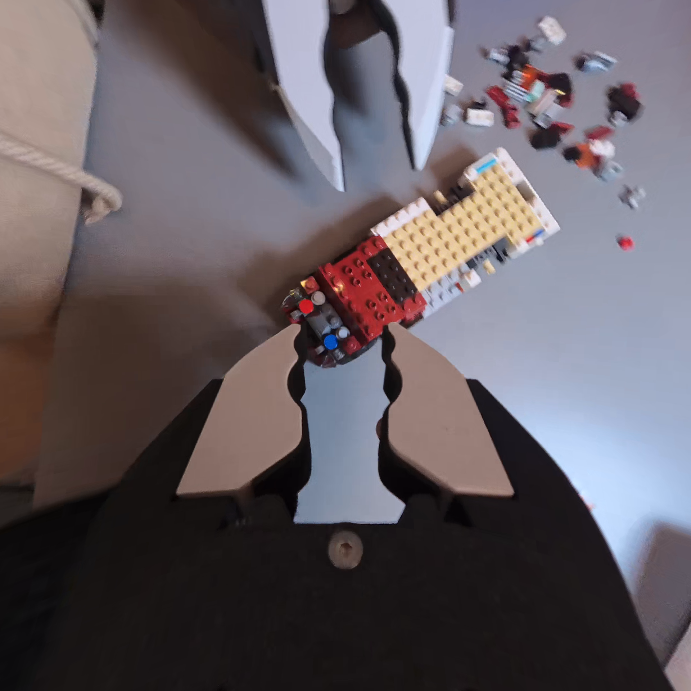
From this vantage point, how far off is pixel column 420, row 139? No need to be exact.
6 inches
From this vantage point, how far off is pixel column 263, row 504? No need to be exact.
2 inches
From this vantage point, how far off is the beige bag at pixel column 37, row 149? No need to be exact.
6 inches
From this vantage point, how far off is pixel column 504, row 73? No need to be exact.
8 inches
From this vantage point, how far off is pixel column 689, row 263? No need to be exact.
8 inches
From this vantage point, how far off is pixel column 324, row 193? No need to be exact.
8 inches
